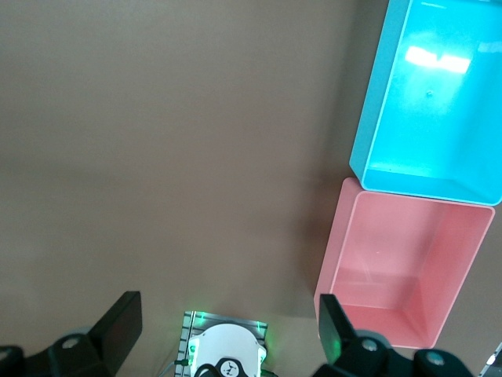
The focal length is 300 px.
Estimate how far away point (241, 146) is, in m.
0.564
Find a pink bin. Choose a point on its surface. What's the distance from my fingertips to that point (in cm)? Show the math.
Where the fingertips would meet: at (232, 300), depth ~ 16.4 cm
Pink bin: at (401, 251), depth ~ 64.5 cm
Forward = object depth - fingertip depth = 64.5 - 16.4 = 48.1 cm
Right of the fingertips ~ 33.0 cm
Down from the fingertips ~ 7.3 cm
Distance = sqrt(forward**2 + right**2 + down**2) = sqrt(48.1**2 + 33.0**2 + 7.3**2) = 58.8 cm
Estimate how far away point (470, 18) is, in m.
0.495
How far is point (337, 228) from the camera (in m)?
0.573
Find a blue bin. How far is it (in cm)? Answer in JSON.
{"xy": [429, 137], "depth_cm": 56.2}
